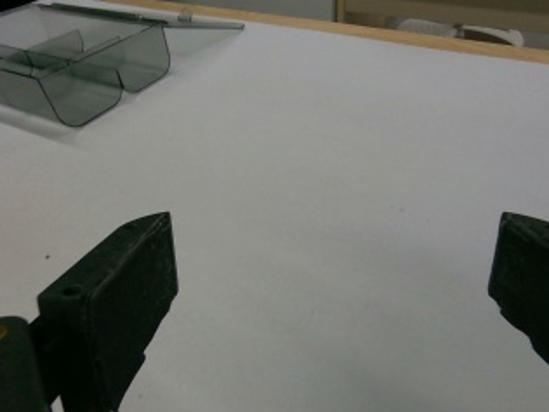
Query: how much behind point (240, 256) is point (343, 94)
Measure in inches.
Result: 4.6 in
Query: Determine whether point (459, 305) is located at a distance greater than 10 in from the camera. (yes/no)
Result: No
Query: is point (37, 68) behind point (438, 98) depth-wise
(yes/no)
Result: Yes
